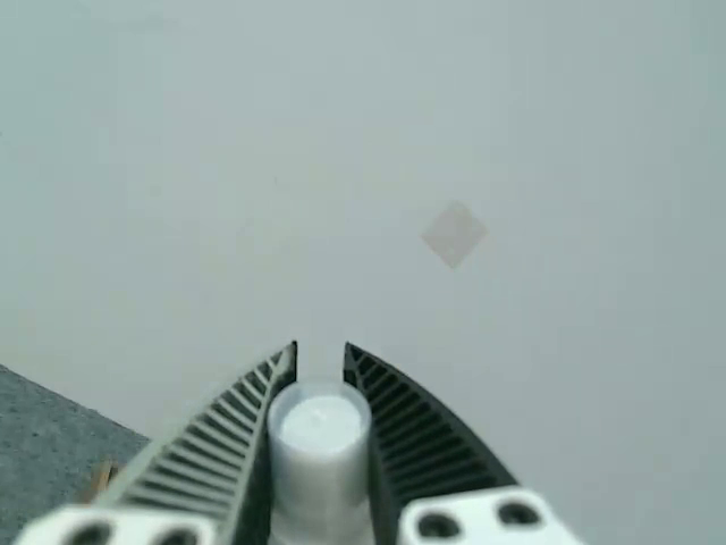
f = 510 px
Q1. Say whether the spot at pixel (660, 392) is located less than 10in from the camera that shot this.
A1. no

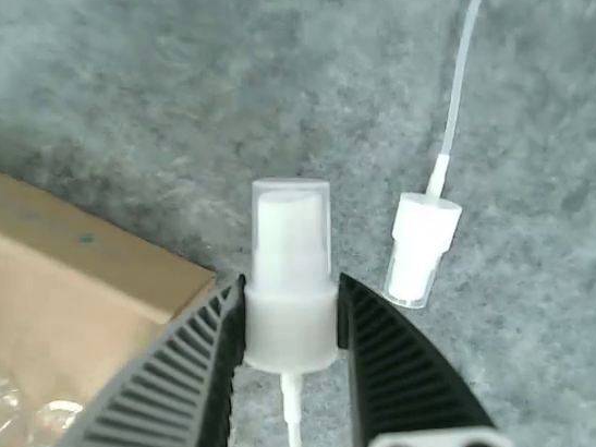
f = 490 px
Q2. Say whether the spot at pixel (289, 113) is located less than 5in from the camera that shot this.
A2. no

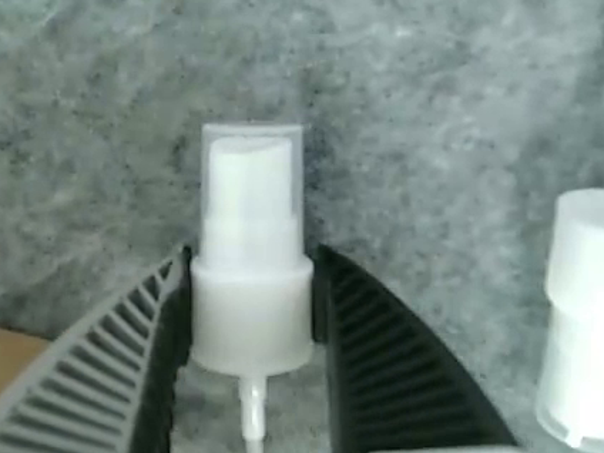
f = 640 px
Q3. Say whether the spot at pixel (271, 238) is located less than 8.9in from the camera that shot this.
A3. yes

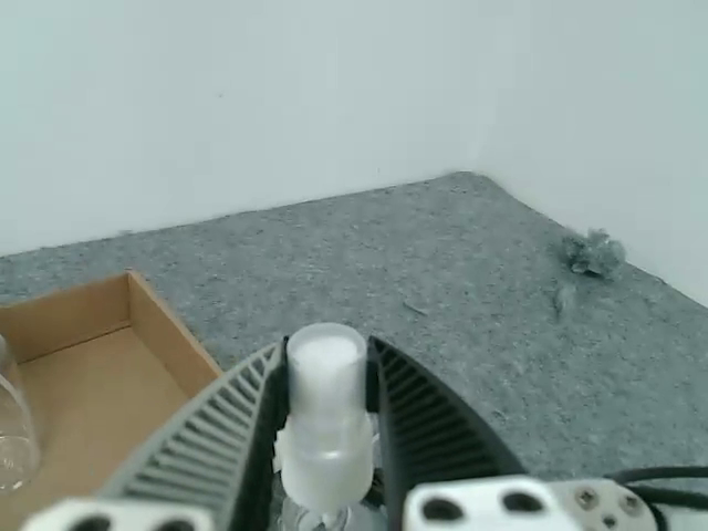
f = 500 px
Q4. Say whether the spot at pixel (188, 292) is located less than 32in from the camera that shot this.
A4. yes

